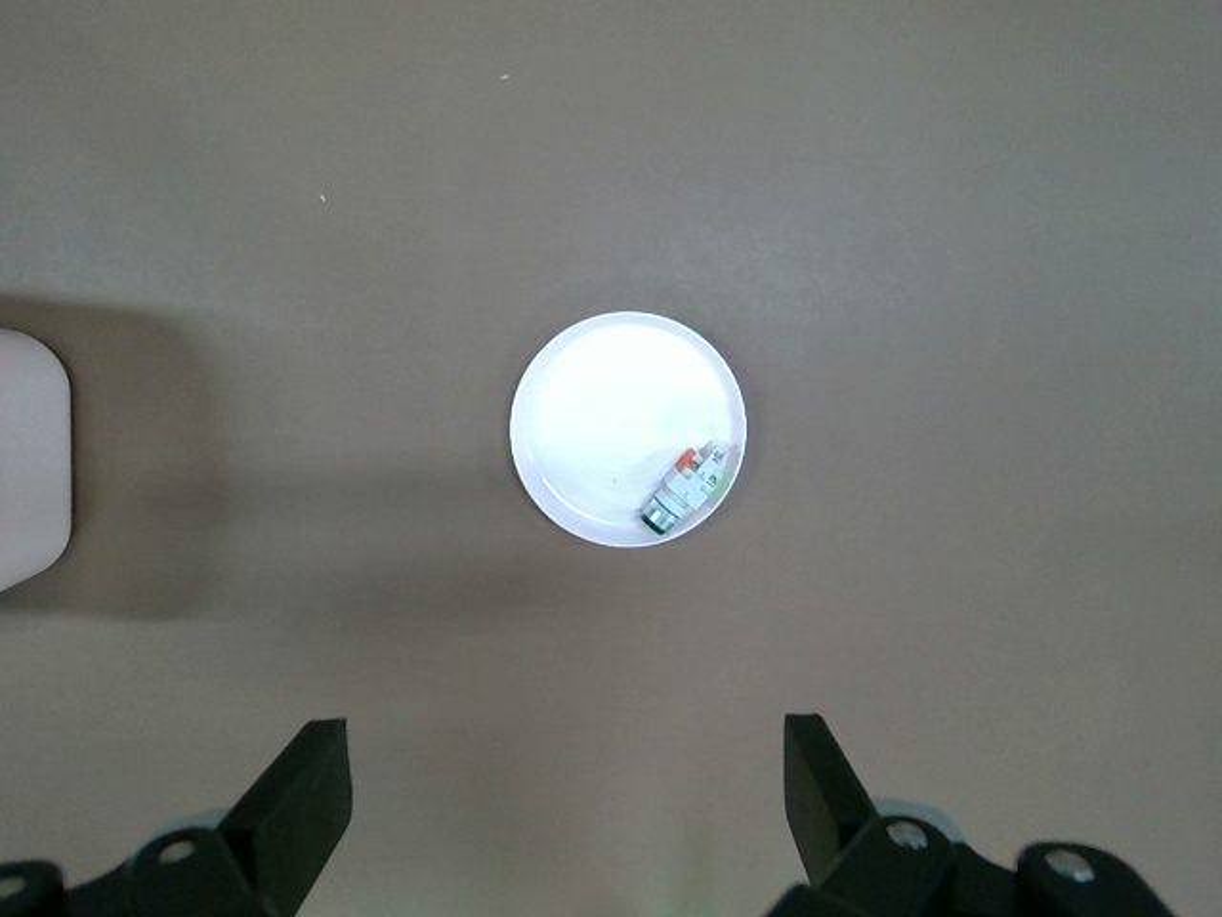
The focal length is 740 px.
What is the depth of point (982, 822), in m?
0.64
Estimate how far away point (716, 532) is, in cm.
60.6
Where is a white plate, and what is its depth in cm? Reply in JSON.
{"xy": [611, 409], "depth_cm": 59.1}
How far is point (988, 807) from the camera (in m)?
0.64
